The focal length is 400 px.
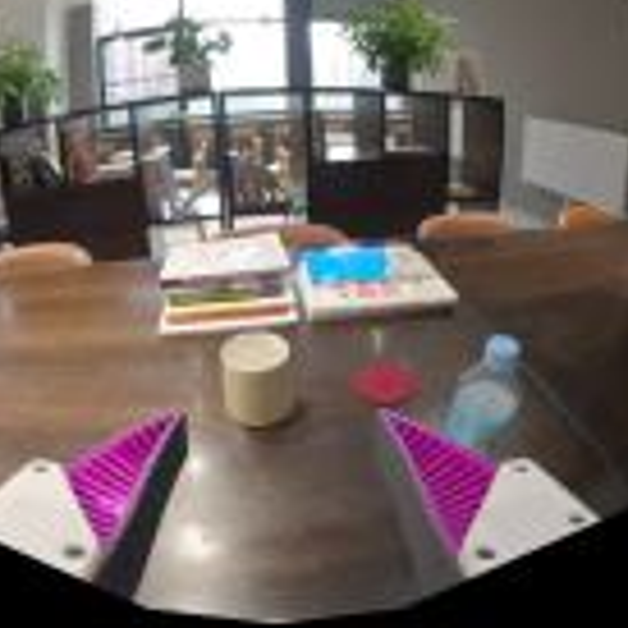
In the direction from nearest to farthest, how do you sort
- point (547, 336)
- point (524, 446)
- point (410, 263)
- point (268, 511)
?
point (268, 511), point (524, 446), point (547, 336), point (410, 263)

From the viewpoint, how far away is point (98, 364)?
0.578 m

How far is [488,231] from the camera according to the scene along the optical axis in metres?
1.165

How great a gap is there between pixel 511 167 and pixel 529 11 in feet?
6.260

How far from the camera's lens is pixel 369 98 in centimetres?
177.0

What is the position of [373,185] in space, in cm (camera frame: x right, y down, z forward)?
(29.4, -60.6, 184.0)

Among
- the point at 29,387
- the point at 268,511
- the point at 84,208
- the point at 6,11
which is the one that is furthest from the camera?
the point at 6,11

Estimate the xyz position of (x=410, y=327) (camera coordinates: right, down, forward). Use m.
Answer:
(0.168, 0.027, 0.689)

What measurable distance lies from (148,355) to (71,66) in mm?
6272

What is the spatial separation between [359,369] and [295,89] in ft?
4.933

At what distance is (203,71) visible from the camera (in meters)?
1.522

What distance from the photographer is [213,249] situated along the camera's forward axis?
2.671 ft

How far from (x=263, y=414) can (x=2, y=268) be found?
97.9 centimetres

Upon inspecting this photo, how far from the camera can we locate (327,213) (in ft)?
6.029

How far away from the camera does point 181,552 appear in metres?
0.322

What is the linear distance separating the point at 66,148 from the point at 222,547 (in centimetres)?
178.5

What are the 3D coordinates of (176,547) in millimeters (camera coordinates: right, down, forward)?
(-126, 235, 326)

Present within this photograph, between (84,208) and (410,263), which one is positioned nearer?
(410,263)

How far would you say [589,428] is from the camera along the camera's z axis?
0.433 meters

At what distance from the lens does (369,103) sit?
70.28 inches

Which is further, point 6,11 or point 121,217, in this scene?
point 6,11

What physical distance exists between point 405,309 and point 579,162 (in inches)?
138.07

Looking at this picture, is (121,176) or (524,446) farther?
(121,176)
